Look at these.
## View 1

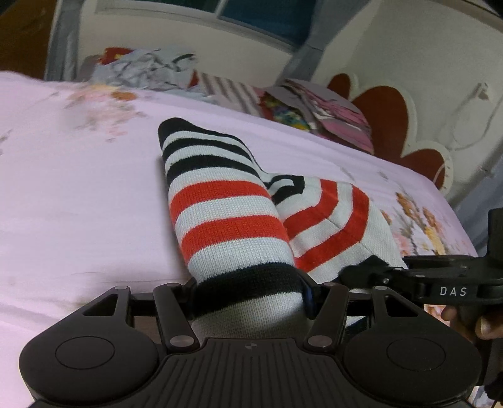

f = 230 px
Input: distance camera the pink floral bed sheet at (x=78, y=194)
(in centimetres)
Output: Approximately 20.6 centimetres
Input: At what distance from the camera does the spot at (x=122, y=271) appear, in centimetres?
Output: Approximately 18.3 centimetres
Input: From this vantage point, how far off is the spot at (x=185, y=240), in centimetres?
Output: Approximately 14.5 centimetres
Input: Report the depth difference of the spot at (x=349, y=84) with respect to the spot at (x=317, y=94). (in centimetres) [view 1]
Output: Approximately 47.0 centimetres
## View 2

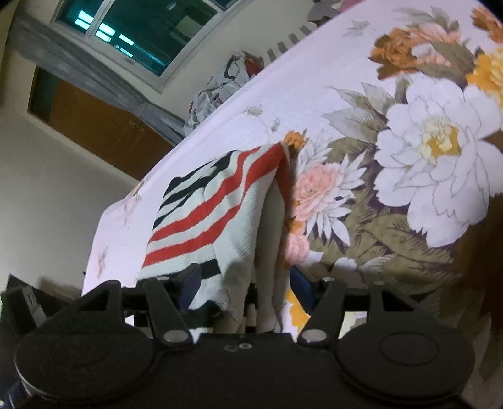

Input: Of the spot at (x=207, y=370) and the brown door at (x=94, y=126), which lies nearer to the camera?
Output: The spot at (x=207, y=370)
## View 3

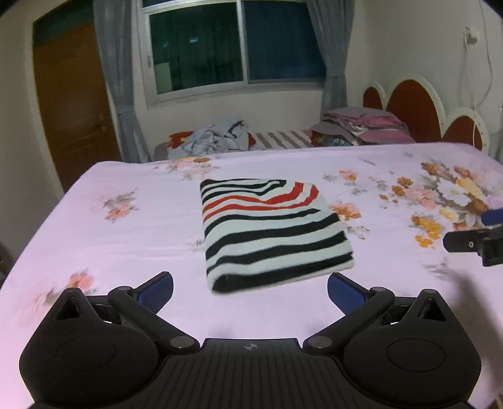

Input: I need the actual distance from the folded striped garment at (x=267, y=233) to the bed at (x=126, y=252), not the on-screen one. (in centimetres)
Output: Approximately 25.7 centimetres
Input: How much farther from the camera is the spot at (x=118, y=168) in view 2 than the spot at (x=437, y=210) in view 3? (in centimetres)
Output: 210.0 centimetres
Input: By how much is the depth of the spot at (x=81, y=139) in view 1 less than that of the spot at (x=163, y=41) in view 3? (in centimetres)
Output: 126.6 centimetres
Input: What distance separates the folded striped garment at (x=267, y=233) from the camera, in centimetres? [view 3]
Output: Approximately 34.8 centimetres
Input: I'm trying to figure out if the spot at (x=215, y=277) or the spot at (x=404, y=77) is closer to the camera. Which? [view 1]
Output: The spot at (x=215, y=277)
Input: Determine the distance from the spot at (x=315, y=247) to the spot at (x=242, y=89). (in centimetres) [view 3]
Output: Approximately 193.3 centimetres
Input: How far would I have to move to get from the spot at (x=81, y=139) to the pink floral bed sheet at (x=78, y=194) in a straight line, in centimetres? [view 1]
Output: Approximately 10.9 centimetres
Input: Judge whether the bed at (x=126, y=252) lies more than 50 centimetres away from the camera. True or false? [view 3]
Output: False
